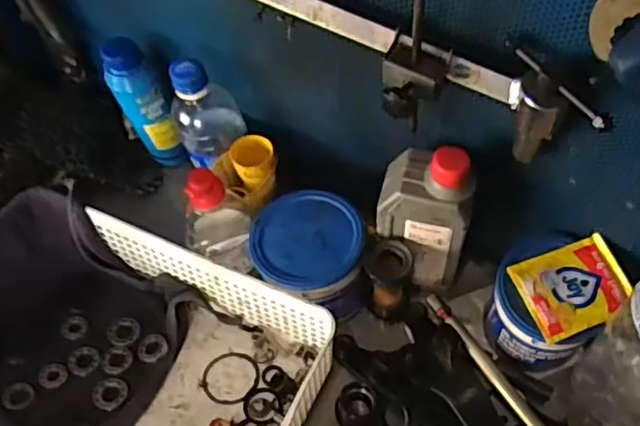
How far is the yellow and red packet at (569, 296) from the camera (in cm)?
56.1
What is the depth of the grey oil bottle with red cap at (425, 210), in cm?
57.7
